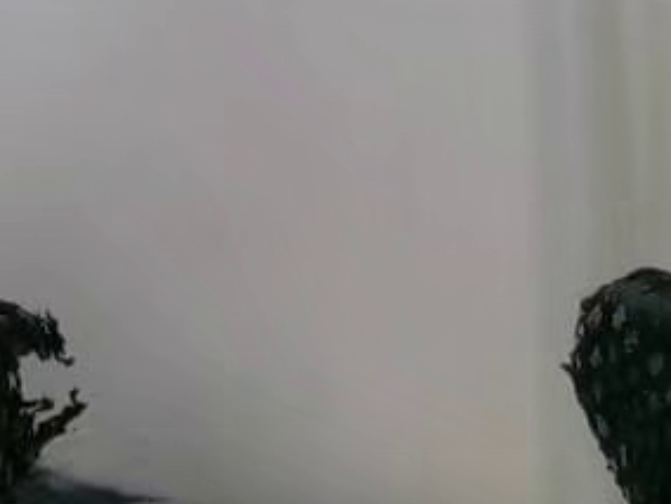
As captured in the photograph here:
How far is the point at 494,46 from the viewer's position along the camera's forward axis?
565 millimetres

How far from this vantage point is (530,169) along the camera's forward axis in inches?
22.06

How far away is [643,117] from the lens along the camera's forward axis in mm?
522

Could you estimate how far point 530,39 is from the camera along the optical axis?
1.801ft

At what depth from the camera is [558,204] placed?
1.792ft

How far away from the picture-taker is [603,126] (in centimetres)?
50.8

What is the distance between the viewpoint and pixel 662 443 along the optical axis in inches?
3.37

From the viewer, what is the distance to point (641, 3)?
1.694 feet

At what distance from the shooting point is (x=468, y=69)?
0.58 metres

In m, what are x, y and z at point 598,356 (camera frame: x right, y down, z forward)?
(0.026, 0.010, 0.097)
